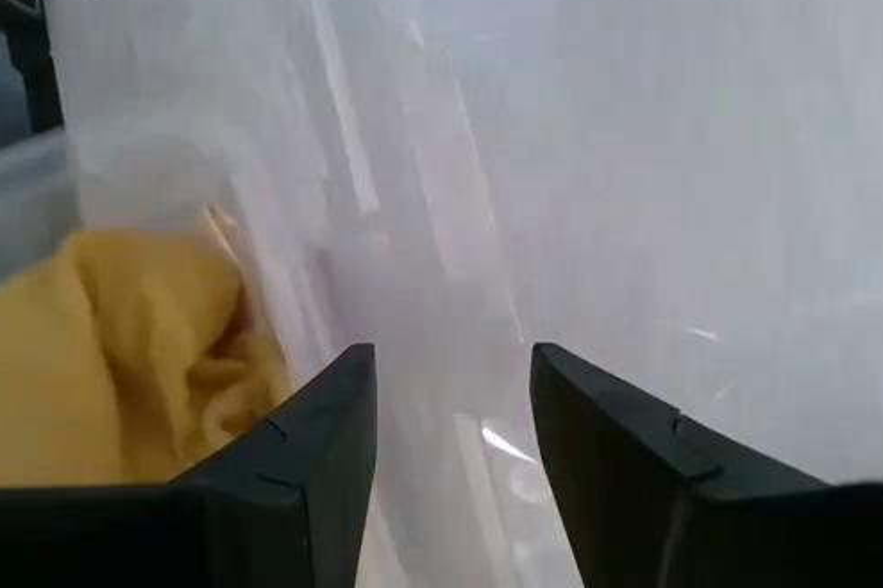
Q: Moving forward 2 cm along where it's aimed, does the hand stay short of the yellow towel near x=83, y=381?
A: yes
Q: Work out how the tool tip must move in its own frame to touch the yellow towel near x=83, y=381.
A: left: 10.6 cm; down: 3.5 cm; forward: 5.2 cm
